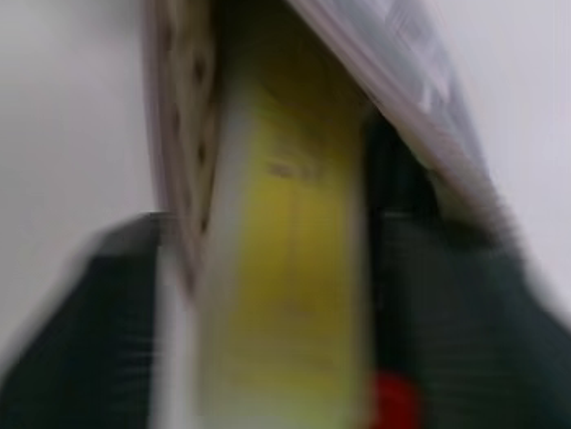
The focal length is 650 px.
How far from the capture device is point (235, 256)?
0.096m

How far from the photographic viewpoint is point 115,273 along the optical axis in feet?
0.262

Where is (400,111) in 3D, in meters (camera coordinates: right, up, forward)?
(0.016, 0.014, 0.091)

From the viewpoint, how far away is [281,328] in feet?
0.304

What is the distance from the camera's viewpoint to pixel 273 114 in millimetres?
103

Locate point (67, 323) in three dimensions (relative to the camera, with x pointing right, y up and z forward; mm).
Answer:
(-25, -13, 72)

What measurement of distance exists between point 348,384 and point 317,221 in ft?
0.078

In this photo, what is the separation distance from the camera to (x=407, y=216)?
0.332ft

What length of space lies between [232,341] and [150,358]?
0.018 m

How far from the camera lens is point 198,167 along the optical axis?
103 millimetres

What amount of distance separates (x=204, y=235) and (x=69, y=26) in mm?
75

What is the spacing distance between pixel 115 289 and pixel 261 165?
0.032 metres

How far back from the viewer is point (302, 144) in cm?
10.2

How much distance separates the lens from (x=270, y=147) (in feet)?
0.331

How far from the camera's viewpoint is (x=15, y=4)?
140mm

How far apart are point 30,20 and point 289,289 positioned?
0.094 m

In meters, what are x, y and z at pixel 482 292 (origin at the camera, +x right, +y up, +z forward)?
(0.022, -0.009, 0.076)
